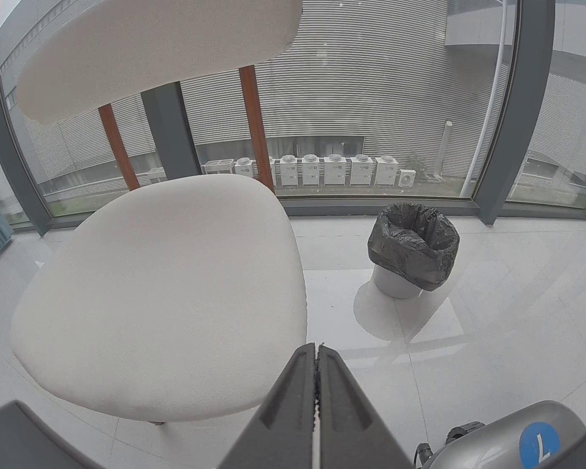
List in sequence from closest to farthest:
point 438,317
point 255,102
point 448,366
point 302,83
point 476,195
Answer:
point 255,102 → point 448,366 → point 438,317 → point 302,83 → point 476,195

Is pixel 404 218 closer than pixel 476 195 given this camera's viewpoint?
Yes

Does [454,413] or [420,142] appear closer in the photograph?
[454,413]

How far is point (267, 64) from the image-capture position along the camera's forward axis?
68.3 centimetres

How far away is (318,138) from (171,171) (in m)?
0.613

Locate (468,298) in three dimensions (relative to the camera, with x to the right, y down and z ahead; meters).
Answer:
(0.611, 0.224, 0.601)

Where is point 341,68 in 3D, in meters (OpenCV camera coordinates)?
(0.168, -0.614, 0.669)

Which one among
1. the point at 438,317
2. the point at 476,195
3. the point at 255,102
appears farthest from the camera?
the point at 476,195

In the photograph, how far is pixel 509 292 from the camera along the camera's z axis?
1.898 feet

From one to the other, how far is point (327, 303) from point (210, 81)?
2.983ft

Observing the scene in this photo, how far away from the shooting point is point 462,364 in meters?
0.447

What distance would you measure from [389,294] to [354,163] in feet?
1.935

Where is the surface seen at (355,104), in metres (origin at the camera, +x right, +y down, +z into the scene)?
(0.238, -0.512, 0.759)

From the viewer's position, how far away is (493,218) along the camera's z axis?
2.770 feet

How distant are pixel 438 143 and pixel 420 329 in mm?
801

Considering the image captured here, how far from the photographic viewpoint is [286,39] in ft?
0.700

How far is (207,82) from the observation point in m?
0.713

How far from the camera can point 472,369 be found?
16.90 inches

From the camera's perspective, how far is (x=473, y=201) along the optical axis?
3.112ft

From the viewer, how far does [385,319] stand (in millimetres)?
589

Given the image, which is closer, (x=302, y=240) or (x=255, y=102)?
(x=255, y=102)

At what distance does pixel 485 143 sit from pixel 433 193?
0.369m

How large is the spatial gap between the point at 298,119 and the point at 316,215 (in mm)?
432
